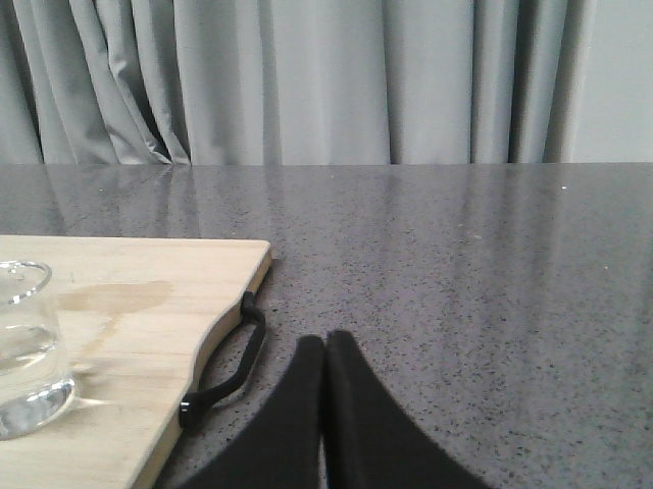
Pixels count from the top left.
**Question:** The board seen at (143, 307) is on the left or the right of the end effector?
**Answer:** left

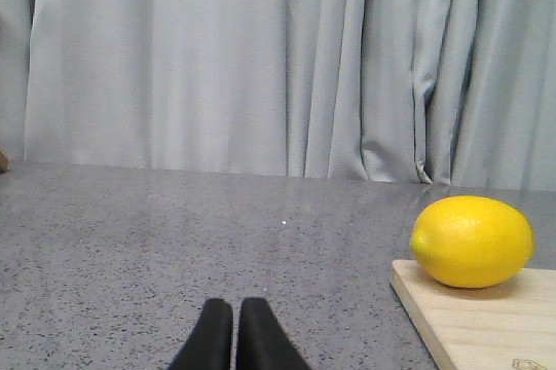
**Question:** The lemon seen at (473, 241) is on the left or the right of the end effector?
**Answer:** right

